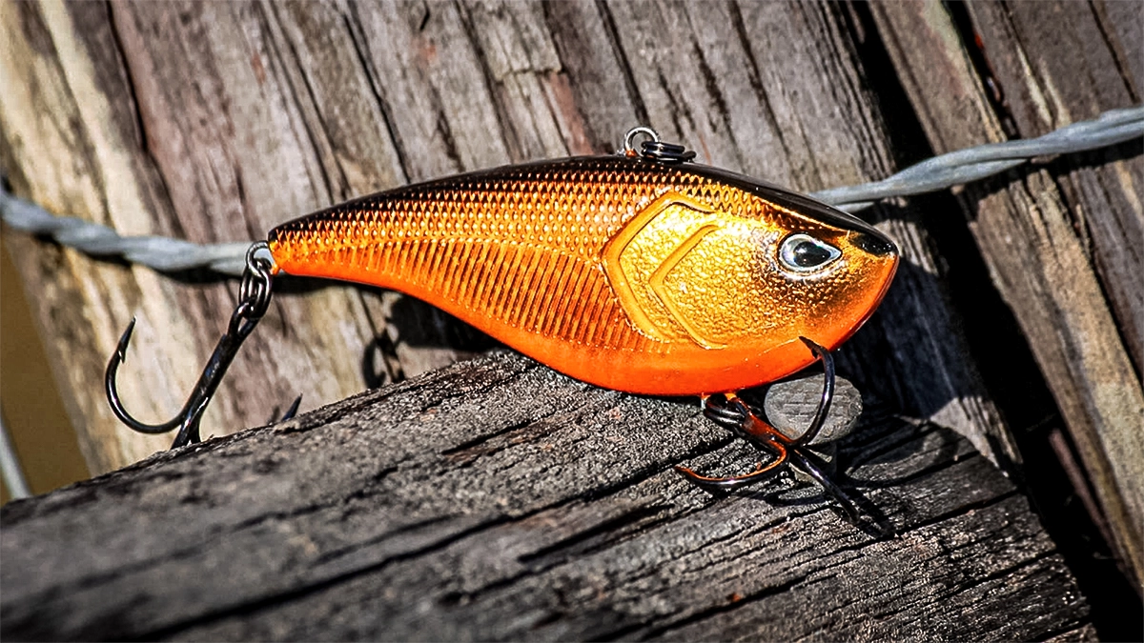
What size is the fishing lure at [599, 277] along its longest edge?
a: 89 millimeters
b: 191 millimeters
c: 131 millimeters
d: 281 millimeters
a
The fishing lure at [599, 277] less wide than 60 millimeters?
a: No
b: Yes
b
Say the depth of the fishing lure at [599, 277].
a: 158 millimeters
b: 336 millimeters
a
